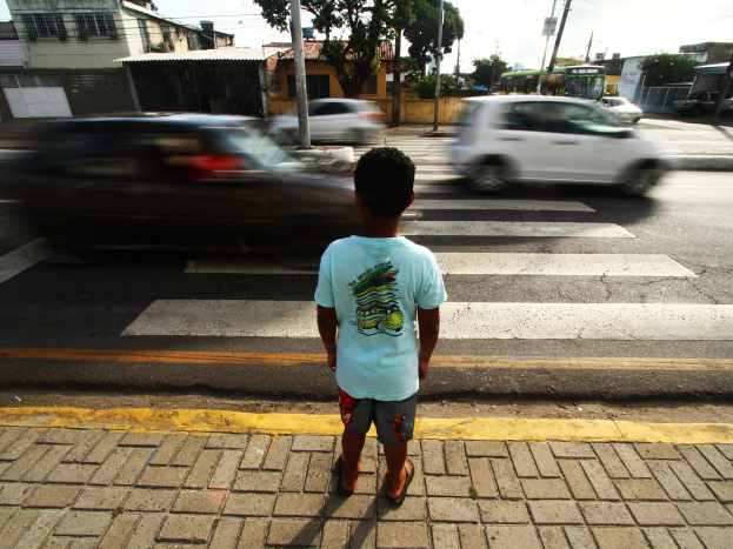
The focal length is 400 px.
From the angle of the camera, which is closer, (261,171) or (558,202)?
(261,171)

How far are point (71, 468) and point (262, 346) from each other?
1.37 metres

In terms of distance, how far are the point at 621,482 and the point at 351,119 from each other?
13998mm

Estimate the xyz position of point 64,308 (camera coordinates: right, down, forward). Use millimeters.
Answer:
(-2788, 314, 3728)

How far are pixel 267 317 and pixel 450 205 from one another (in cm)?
434

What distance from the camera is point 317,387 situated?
9.04ft

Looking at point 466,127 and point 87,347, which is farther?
point 466,127

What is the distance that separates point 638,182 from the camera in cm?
716

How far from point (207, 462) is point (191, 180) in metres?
2.92

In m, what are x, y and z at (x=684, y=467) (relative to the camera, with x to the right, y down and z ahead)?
(1.68, 1.02, 2.07)

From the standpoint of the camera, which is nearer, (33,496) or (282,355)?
(33,496)

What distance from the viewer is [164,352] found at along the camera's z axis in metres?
3.11

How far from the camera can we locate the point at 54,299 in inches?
153

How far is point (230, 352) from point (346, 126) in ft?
41.6

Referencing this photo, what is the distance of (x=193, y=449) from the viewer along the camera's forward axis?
2209mm

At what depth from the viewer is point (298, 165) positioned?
467 centimetres

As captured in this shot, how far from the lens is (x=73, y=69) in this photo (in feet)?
75.3

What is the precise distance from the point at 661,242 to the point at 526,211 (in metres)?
1.93

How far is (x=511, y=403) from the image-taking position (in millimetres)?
2644

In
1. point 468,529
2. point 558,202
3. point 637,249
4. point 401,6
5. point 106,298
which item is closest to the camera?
point 468,529

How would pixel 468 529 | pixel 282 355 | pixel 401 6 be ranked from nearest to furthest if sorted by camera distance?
pixel 468 529 < pixel 282 355 < pixel 401 6

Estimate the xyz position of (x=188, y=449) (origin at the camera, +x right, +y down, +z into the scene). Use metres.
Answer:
(-0.98, 0.96, 2.21)

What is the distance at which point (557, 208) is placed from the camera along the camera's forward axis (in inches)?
260
